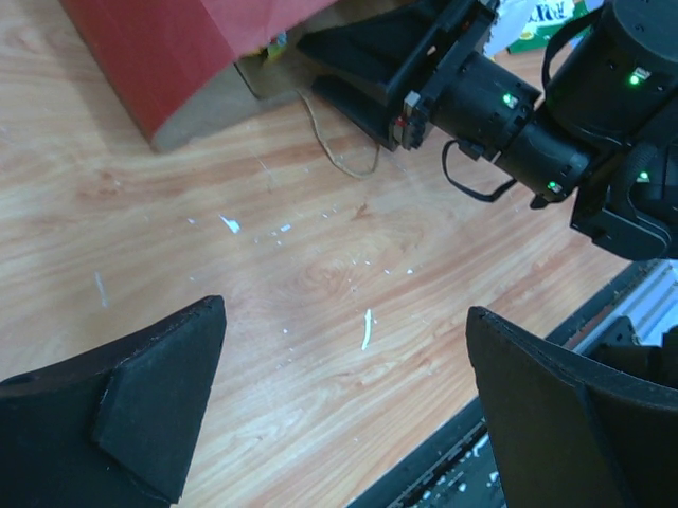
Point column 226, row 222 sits 0.299 m from the camera.
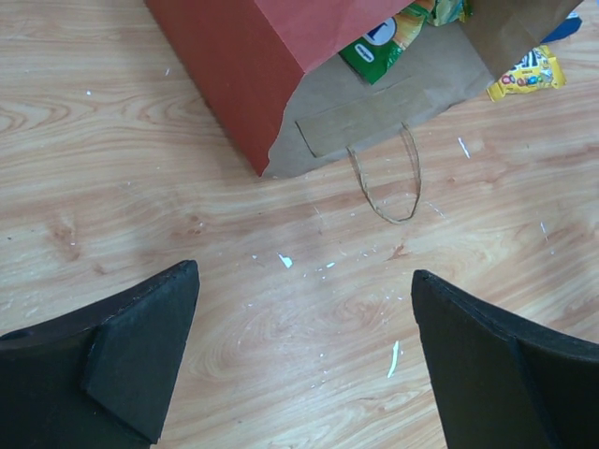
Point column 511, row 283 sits 0.409 m from the camera.
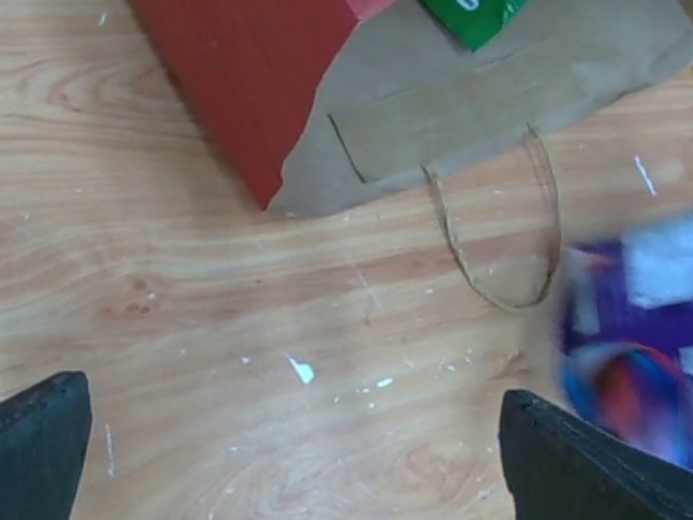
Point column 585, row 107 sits 0.418 m from the camera.
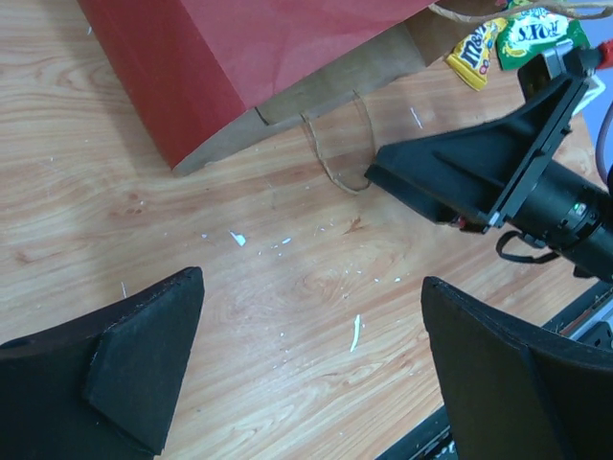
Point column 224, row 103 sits 0.204 m from the camera.
